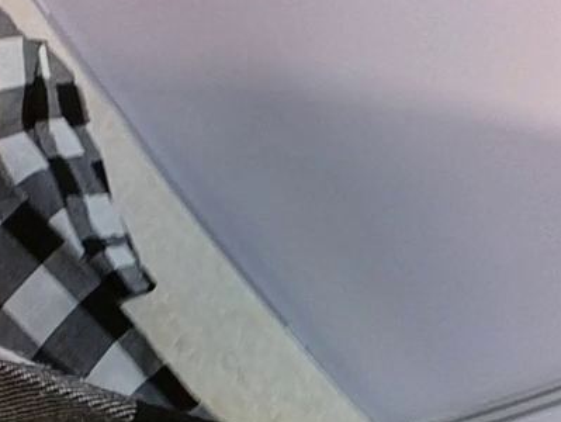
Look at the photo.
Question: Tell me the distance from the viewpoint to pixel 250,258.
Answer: 57.1 cm

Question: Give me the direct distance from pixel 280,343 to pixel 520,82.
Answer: 39.8 cm

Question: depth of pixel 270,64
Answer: 45.2 cm

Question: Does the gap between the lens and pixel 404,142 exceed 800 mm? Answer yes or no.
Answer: no

